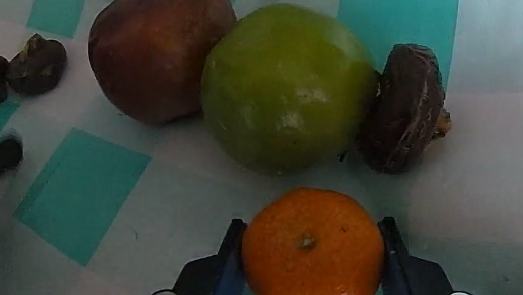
> Between the big green fruit at x=288, y=84 and the orange fruit at x=311, y=247, which one is actually smaller?
orange fruit
> Toward the big green fruit at x=288, y=84, how far does the orange fruit at x=311, y=247 need to go in each camera direction: left/right, up/down, forward/back? Answer in meters. Positive means right and up and forward.
-0.007, 0.044, 0.011
